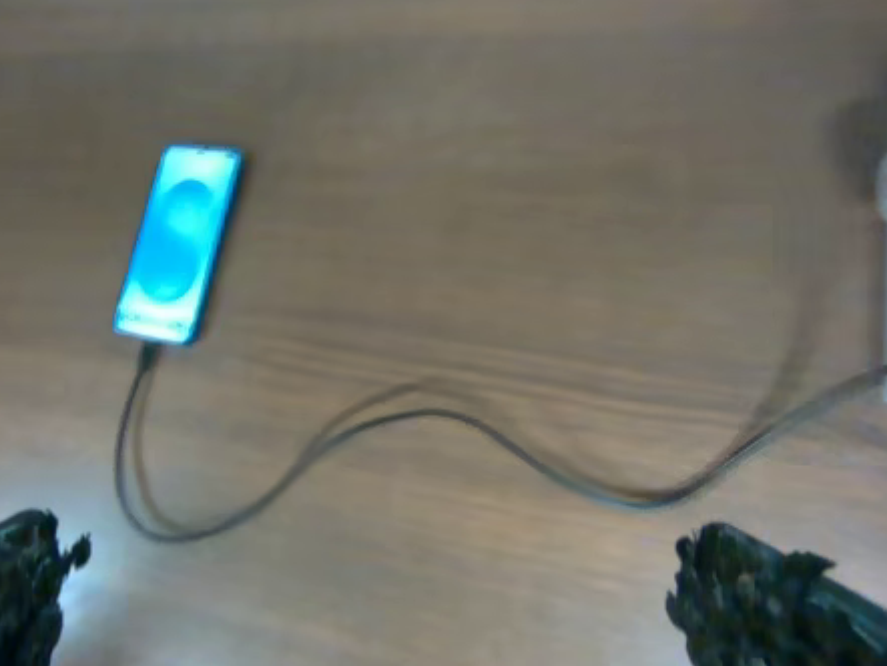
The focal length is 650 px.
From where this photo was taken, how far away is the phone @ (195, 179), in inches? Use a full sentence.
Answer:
The phone @ (195, 179) appears at a camera distance of 21 in.
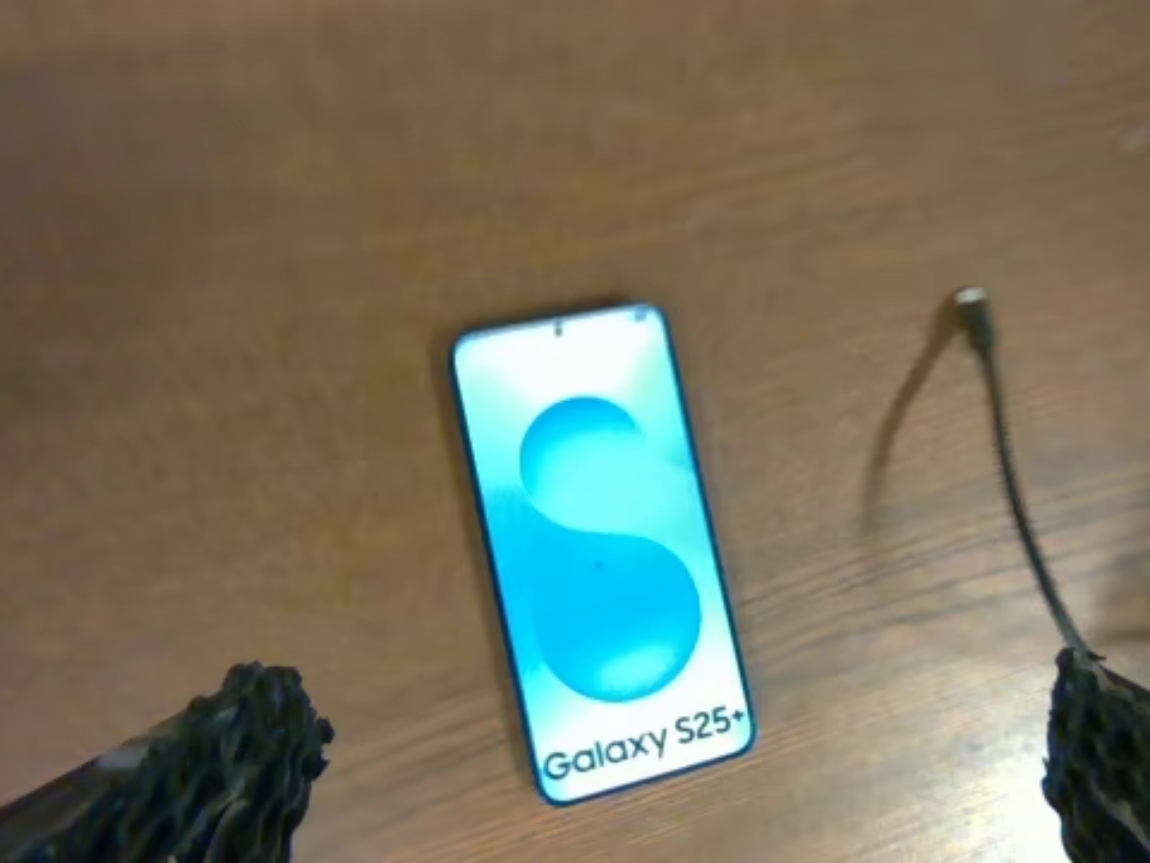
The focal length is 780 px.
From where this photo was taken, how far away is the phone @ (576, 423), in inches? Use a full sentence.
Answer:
The phone @ (576, 423) appears at a camera distance of 10 in.
